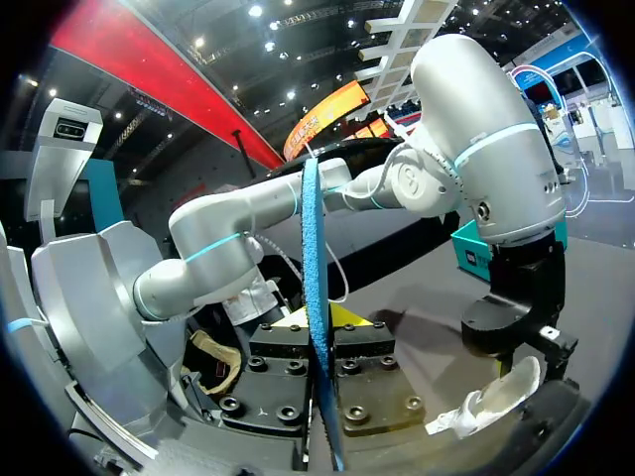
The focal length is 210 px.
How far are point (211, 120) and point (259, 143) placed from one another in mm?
1858

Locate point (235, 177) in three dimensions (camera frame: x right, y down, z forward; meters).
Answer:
(-2.737, -1.632, 6.142)

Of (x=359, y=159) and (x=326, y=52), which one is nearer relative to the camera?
(x=359, y=159)

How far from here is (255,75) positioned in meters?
4.356

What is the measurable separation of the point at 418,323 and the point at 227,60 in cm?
588.1

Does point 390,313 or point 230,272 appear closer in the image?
point 230,272

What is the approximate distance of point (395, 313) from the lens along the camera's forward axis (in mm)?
658

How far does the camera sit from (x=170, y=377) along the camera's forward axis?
0.301 meters

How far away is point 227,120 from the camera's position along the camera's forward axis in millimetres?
5122

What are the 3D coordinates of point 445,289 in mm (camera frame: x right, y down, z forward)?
(432, 212, 623)

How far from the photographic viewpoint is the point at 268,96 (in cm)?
528.8

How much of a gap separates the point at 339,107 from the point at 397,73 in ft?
8.732

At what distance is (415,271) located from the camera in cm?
87.1

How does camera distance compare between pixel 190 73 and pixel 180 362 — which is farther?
pixel 190 73

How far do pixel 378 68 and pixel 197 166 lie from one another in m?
6.841

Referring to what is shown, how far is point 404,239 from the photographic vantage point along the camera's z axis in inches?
105.72

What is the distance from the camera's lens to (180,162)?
5748 mm
